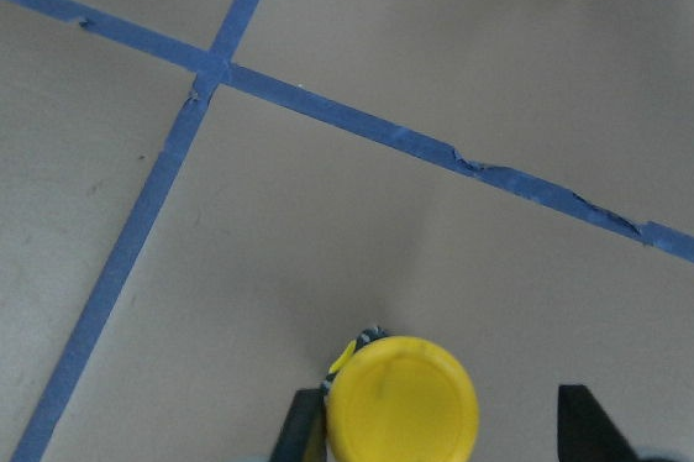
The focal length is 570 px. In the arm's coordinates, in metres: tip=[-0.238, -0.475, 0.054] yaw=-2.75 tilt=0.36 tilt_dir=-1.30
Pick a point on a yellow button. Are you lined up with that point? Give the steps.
Yellow button: pixel (401, 405)
Spot straight below the gripper: (439, 415)
Offset right in the image ≈ -0.011 m
Offset up in the image ≈ 0.005 m
Image right, in the arm's axes = (cos(yaw), sin(yaw)) = (cos(-2.75), sin(-2.75)) = (-0.924, -0.382)
Image up, in the arm's axes = (-sin(yaw), cos(yaw)) = (0.382, -0.924)
Move = offset right × image right + offset up × image up = -0.011 × (-0.924, -0.382) + 0.005 × (0.382, -0.924) = (0.012, 0.000) m
Target = tip + move = (-0.238, -0.475) + (0.012, 0.000) = (-0.226, -0.475) m
Length of the move = √(0.012² + 0.000²) = 0.012 m
Lined up (within 0.02 m)? 0.012 < 0.02, so yes
